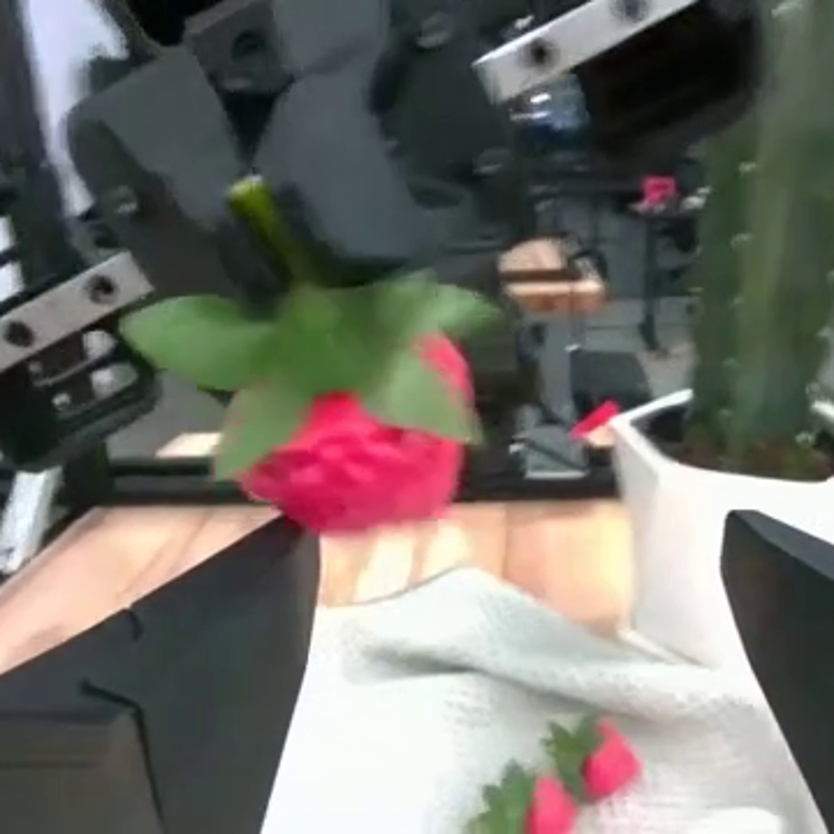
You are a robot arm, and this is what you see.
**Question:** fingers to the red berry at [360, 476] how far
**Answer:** roughly 31 mm

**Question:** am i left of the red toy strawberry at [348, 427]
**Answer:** no

